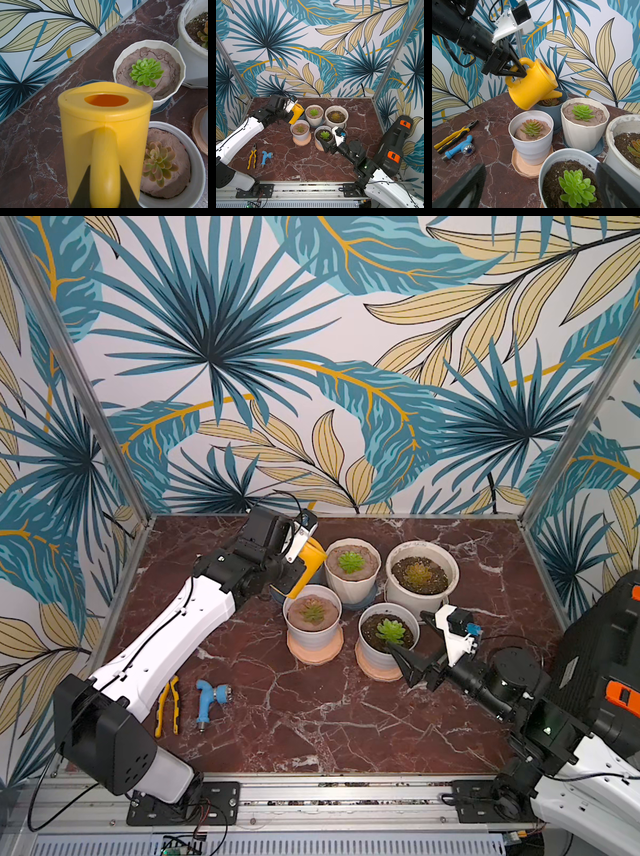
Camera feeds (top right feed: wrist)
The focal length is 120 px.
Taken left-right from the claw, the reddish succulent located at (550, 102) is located 3.6 centimetres to the right.
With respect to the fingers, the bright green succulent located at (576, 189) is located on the right.
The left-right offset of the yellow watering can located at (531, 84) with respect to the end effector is 2.6 centimetres to the left.
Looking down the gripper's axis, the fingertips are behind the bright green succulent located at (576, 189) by 5.4 centimetres.
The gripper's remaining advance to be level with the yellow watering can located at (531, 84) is 23.6 centimetres.
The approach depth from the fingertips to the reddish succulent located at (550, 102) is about 33.1 centimetres.
